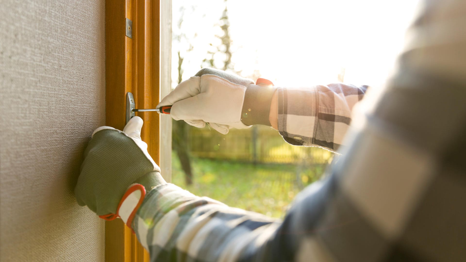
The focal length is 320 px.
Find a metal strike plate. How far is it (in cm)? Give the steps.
Pixel: (130, 106)
Edge pixels: (127, 123), (130, 92)
Apparent span = √((130 - 127)² + (123 - 92)²) = 31 px
True span ≈ 5.5 cm
Depth = focal length · true span / apparent span = 320 · 5.5 / 31 = 56.8 cm
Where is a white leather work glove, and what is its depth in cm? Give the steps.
Pixel: (218, 101)
Edge pixels: (163, 99), (269, 103)
Apparent span = √((269 - 163)² + (103 - 99)²) = 106 px
True span ≈ 20.3 cm
Depth = focal length · true span / apparent span = 320 · 20.3 / 106 = 61.3 cm
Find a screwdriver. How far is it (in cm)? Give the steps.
Pixel: (159, 111)
Edge pixels: (131, 110), (169, 109)
Apparent span = √((169 - 131)² + (110 - 109)²) = 38 px
True span ≈ 7.1 cm
Depth = focal length · true span / apparent span = 320 · 7.1 / 38 = 59.8 cm
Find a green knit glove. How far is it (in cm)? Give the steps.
Pixel: (114, 167)
Edge pixels: (88, 207), (142, 122)
Apparent span = √((142 - 88)² + (207 - 122)²) = 101 px
True span ≈ 14.7 cm
Depth = focal length · true span / apparent span = 320 · 14.7 / 101 = 46.6 cm
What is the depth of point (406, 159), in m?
0.246
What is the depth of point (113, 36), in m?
0.564
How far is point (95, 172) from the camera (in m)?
0.467
